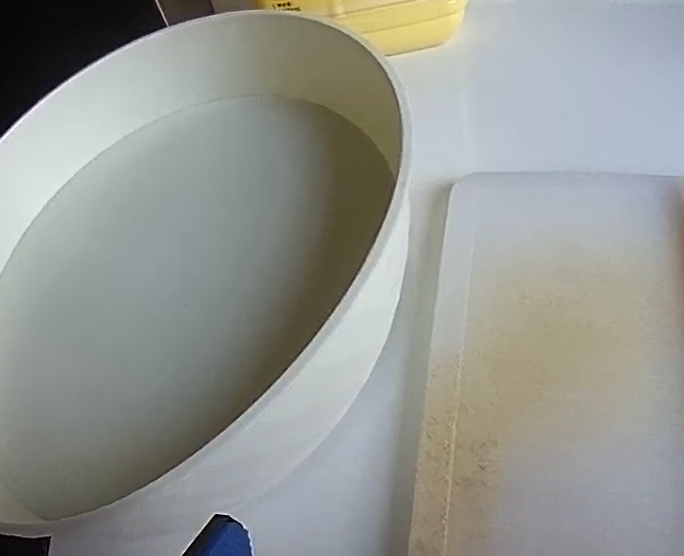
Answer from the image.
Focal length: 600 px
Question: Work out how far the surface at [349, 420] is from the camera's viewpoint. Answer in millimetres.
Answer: 244 millimetres

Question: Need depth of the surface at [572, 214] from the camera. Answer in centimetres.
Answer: 26.4 centimetres

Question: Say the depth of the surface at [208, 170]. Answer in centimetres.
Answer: 33.0 centimetres

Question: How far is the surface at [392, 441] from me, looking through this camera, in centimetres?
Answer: 23.4 centimetres

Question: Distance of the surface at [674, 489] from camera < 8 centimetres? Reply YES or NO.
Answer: NO

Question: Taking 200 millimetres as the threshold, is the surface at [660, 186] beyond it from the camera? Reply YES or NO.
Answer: YES

